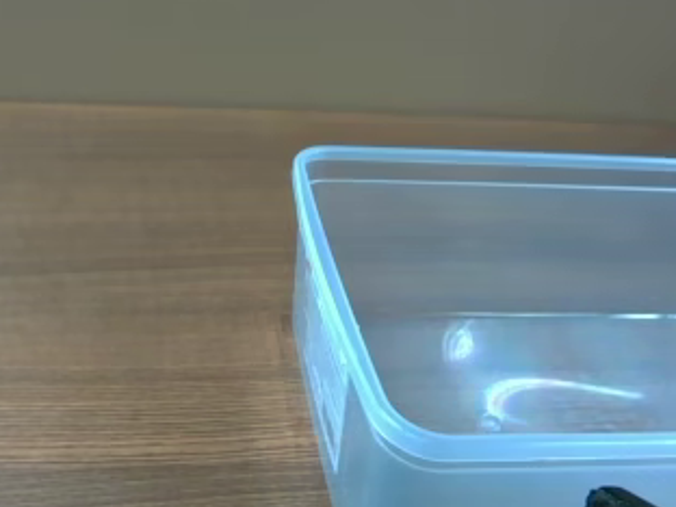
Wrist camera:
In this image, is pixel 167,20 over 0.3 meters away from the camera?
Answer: yes
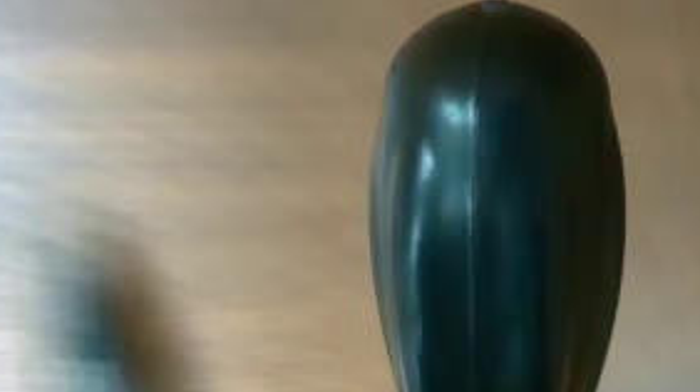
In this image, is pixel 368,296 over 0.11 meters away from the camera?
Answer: yes
